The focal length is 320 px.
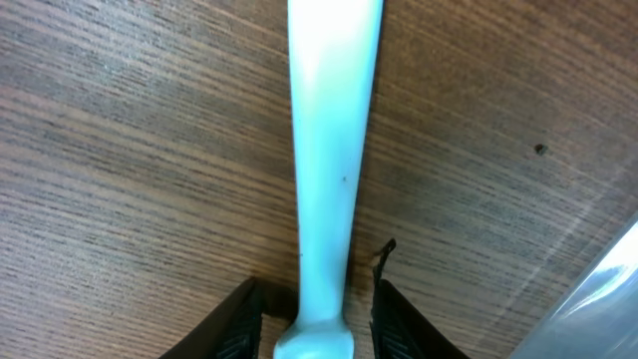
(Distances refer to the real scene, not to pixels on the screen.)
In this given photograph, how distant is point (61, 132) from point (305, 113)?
0.06 meters

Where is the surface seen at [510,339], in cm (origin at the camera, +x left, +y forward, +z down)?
(-6.9, 11.5, 5.7)

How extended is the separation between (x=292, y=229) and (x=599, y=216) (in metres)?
0.10

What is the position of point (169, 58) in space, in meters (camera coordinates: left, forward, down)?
(0.036, 0.078, -0.030)

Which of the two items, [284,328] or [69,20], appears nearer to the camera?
[69,20]

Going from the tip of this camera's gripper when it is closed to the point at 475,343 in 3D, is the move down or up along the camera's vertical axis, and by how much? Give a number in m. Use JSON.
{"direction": "down", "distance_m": 0.024}

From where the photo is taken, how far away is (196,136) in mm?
84

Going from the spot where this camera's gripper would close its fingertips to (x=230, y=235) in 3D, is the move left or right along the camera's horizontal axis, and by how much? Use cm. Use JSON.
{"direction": "left", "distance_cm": 2.4}

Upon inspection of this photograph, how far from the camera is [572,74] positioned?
91 mm

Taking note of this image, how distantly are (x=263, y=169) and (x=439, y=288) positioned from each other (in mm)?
69

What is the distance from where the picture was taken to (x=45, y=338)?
0.10m

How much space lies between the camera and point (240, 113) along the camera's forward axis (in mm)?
84

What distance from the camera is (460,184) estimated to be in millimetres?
96

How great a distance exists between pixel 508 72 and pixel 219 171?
0.08 m

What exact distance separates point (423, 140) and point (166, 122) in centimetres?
6.9

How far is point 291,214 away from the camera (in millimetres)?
93

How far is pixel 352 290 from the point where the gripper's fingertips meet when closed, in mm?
13

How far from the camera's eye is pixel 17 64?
0.246ft

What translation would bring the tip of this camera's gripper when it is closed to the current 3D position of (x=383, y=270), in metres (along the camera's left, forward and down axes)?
(-0.021, 0.006, -0.005)

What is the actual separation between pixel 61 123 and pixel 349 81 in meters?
0.07

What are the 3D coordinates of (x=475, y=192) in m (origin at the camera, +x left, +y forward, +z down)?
(-0.047, 0.098, 0.004)

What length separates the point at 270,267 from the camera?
9.7cm

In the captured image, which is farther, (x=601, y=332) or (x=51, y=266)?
(x=601, y=332)

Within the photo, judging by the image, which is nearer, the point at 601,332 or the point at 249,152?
the point at 249,152

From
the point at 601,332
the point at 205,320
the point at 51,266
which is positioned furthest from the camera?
the point at 601,332

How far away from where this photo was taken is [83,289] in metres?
0.09

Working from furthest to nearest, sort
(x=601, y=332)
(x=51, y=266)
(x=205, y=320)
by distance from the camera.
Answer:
1. (x=601, y=332)
2. (x=51, y=266)
3. (x=205, y=320)
